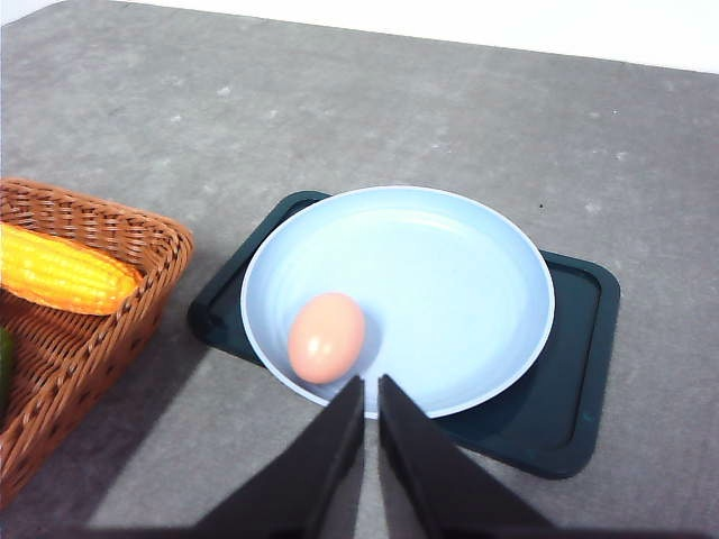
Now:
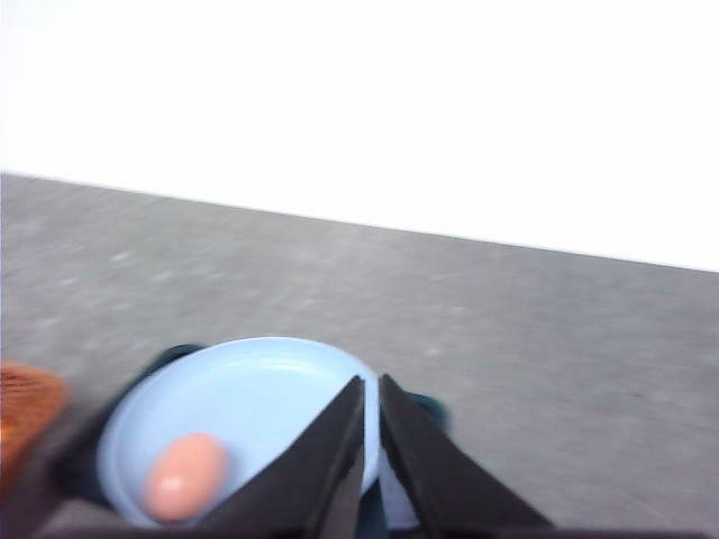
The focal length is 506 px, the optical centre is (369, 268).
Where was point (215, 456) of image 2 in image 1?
[354, 319]
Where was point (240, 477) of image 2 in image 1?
[378, 340]
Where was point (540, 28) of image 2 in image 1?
out of view
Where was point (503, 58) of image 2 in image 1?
out of view
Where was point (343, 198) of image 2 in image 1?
[472, 12]
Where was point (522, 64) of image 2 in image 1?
out of view
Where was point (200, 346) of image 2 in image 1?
[322, 194]
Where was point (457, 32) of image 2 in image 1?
out of view
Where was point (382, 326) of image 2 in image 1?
[526, 174]
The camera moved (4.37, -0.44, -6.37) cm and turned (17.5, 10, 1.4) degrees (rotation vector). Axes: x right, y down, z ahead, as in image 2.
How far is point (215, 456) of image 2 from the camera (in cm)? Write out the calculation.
Match in image 1: (354, 319)
Lens distortion: small
Without the rotation = (354, 319) rotated by (-17.5, -10, -1.4) degrees = (262, 490)
Shift in x = 262 - 215 = 47 px
Pixels from centre = 262 - 369 = -107 px
Depth = (focal length * move right - pixels from centre * move ahead) / shift = (506 * 4.37 - (-107) * (-6.37)) / 47 = (2211.22 - 681.59) / 47 = 1529.63 / 47 = 32.5 cm
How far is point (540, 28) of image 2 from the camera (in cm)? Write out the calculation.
Match in image 1: out of view, so can't triangulate
Depth: about 59.9 cm
